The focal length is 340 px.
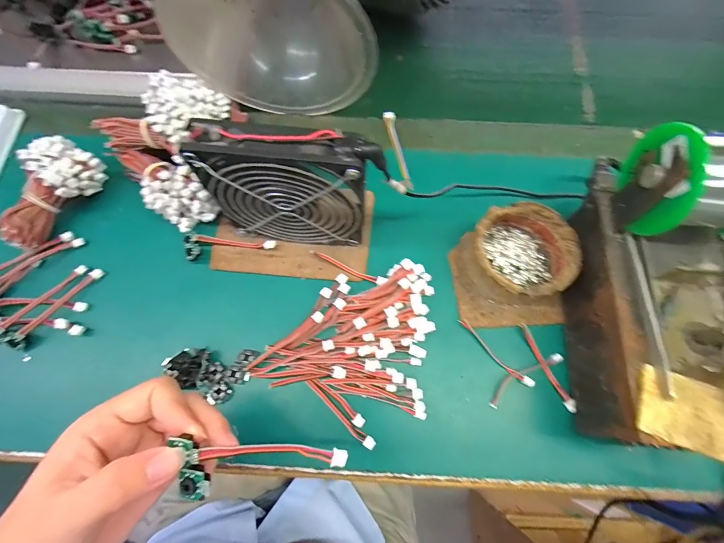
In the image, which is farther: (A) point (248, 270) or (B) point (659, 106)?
(B) point (659, 106)

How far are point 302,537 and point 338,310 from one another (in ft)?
0.816

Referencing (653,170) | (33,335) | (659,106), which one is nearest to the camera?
(653,170)

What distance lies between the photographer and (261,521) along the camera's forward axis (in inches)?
13.73

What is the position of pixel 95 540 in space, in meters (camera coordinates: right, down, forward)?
(-0.126, 0.127, 0.159)

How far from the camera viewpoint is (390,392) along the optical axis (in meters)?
0.272

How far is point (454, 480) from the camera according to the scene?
0.257m

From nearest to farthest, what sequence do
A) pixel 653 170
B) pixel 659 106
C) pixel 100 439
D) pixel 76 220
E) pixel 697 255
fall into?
pixel 100 439 → pixel 653 170 → pixel 697 255 → pixel 76 220 → pixel 659 106

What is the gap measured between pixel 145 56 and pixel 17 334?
0.372m

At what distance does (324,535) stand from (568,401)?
279 mm

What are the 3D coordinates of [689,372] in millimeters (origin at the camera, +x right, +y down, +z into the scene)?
(210, 64, 215)

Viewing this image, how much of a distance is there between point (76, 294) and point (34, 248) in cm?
6.1

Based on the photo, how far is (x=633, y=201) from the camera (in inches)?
9.21

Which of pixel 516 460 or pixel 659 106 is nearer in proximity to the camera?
pixel 516 460

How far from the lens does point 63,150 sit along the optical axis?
0.310 m

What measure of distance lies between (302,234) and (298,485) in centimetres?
28.0

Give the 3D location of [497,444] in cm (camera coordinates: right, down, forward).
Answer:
(10.7, 13.6, 26.5)

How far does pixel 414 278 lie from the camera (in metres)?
0.294

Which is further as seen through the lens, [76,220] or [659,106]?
[659,106]

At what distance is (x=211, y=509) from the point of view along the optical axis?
1.167 ft

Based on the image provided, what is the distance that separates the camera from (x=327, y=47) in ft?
1.043

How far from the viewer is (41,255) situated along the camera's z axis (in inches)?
12.22

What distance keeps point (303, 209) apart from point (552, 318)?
0.235 m
